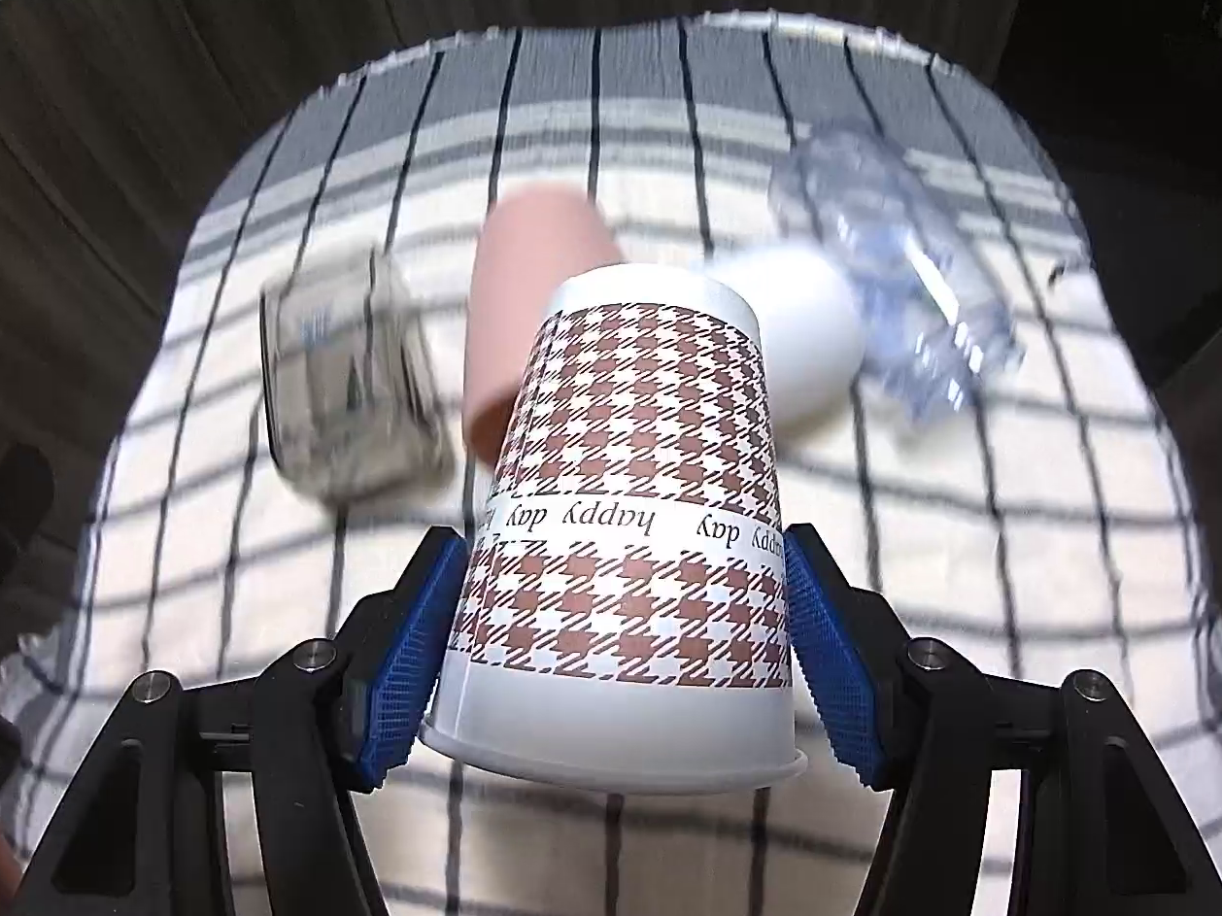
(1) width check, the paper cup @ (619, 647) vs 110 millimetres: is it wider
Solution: no
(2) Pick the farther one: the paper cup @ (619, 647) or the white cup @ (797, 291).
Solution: the white cup
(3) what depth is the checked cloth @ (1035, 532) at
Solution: 198 millimetres
